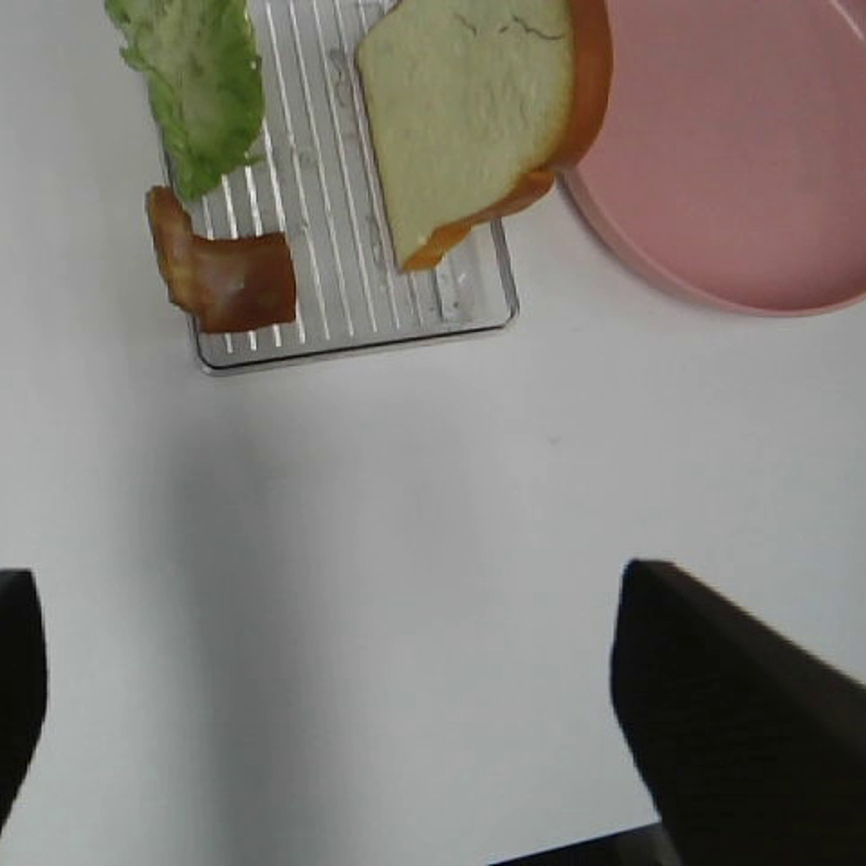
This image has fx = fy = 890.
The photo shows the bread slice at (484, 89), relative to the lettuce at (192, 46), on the right.
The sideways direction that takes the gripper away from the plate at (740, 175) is left.
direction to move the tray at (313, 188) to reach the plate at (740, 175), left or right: right
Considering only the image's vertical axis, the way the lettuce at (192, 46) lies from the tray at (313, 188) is up.
